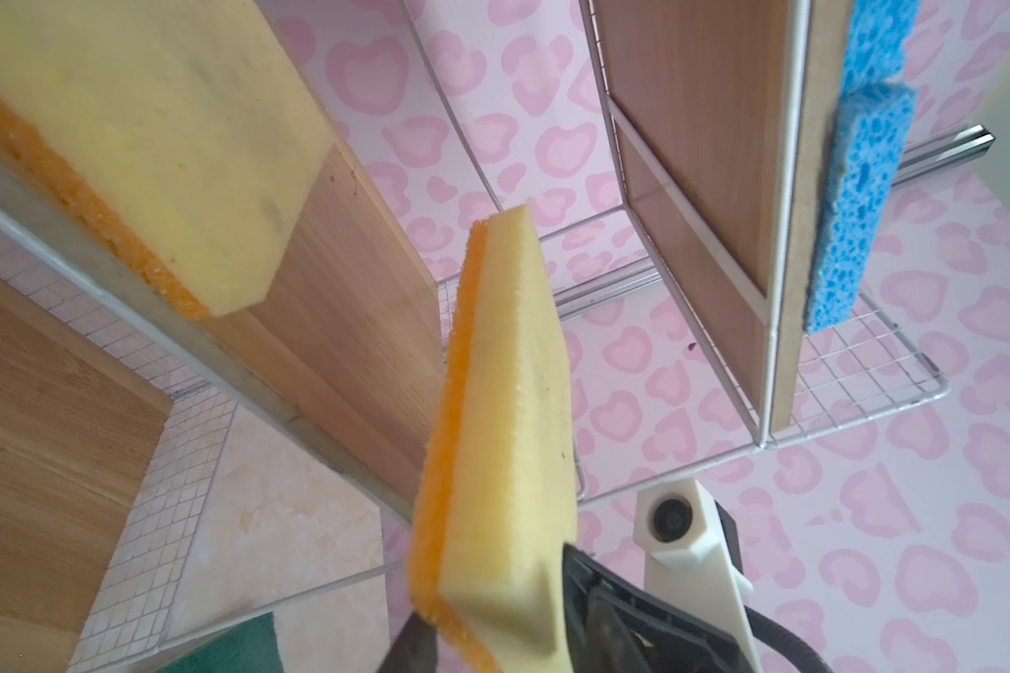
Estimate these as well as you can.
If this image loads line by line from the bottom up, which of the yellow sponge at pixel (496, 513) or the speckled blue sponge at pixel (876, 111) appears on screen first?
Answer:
the yellow sponge
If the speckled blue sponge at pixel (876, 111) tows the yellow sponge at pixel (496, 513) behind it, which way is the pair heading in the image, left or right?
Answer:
right
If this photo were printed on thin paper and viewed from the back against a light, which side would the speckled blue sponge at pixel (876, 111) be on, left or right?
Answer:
left
